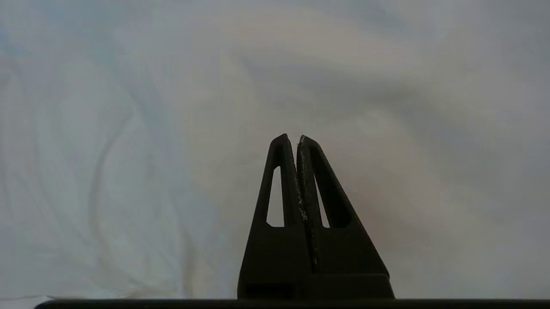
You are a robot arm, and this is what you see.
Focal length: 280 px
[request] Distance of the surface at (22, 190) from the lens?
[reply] 328 mm
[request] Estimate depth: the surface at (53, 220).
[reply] 321 mm
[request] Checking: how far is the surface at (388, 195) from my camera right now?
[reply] 179 mm
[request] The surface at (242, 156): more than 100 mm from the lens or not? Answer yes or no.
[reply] yes
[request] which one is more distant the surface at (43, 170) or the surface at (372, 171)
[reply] the surface at (43, 170)
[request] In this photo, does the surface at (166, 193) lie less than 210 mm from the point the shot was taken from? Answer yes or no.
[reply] no
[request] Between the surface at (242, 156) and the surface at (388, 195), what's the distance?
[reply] 104 mm
